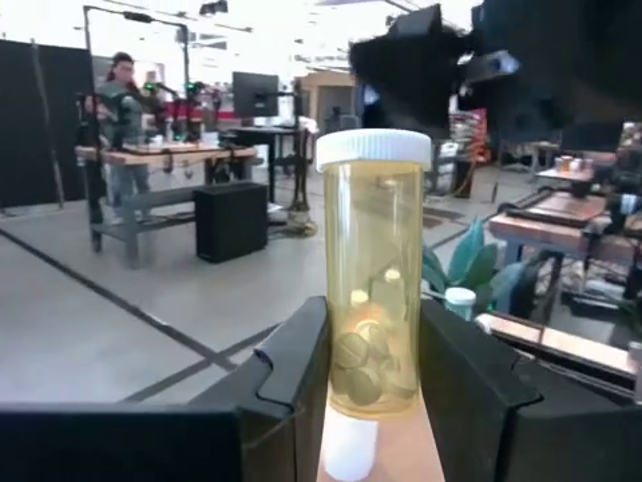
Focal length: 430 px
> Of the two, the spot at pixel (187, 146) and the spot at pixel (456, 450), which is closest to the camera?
spot at pixel (456, 450)
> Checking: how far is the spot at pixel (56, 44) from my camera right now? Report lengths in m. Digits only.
4.6
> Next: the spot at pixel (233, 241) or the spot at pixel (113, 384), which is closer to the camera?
spot at pixel (113, 384)
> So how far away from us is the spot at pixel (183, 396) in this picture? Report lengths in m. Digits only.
1.9
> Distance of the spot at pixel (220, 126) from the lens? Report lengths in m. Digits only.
4.2
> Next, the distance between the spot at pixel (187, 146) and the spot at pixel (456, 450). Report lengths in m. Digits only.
3.9
